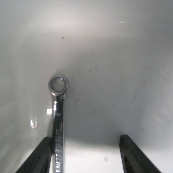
Q: Relative move from jaws to the small silver wrench at [58, 119] (m)?
A: The fingertips need to go 0.020 m left, 0.018 m up and 0.003 m forward.
